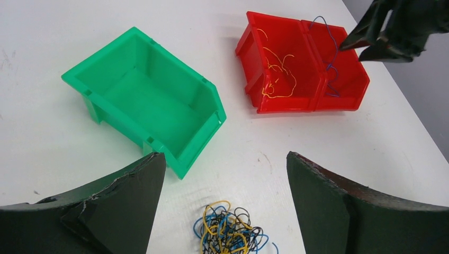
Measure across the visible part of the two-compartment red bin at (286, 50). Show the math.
True size ≈ 18.2 cm
Edges: (302, 20), (302, 111)
Size in the image = 111 − 20 = 91 px
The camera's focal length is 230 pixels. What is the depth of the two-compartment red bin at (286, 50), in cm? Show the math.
Depth = focal length × true size / size in the image = 230 × 18.2 / 91 = 46.0 cm
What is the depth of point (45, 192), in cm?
27.3
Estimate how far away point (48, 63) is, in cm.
33.6
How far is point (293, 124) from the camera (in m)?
0.445
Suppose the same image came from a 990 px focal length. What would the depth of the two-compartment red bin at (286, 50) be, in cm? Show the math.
Depth = focal length × true size / size in the image = 990 × 18.2 / 91 = 198.0 cm
